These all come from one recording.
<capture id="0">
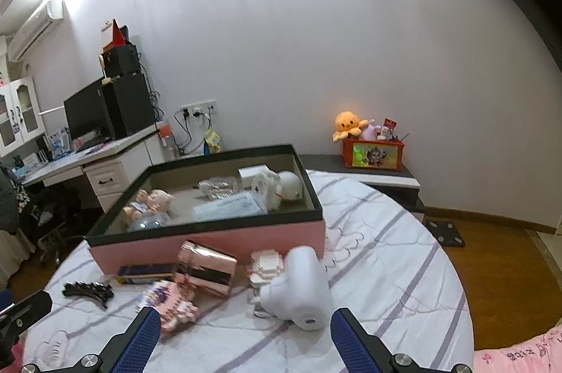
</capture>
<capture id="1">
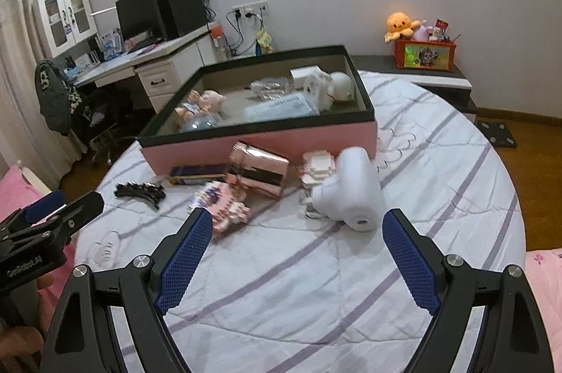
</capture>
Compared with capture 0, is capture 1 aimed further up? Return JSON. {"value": "no"}
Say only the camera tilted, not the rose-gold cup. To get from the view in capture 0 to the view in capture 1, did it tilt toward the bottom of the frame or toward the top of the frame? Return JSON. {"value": "toward the bottom of the frame"}
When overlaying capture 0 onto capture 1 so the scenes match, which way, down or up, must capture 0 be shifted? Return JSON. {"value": "up"}
